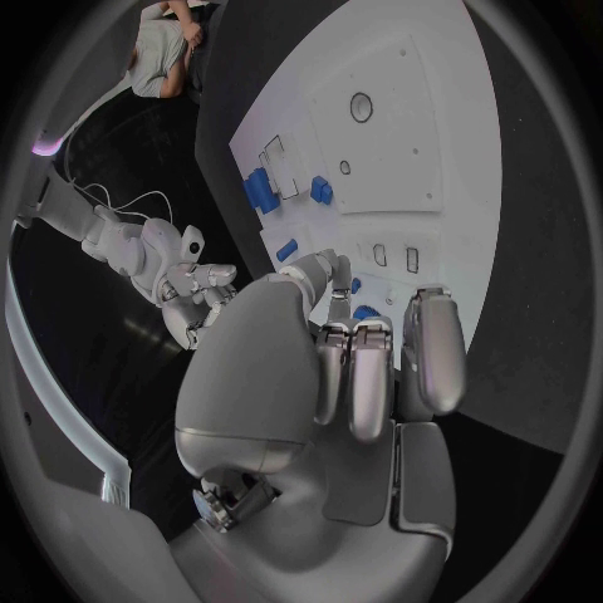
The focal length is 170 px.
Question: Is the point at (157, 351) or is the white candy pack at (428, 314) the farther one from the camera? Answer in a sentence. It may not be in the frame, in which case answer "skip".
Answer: skip

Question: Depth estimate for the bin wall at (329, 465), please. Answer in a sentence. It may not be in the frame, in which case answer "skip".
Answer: skip

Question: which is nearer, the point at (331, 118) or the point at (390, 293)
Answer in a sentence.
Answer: From the camera's viewpoint, the closer of the point at (331, 118) and the point at (390, 293) is the point at (331, 118).

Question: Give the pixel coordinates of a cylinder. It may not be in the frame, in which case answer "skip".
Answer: (258, 191)

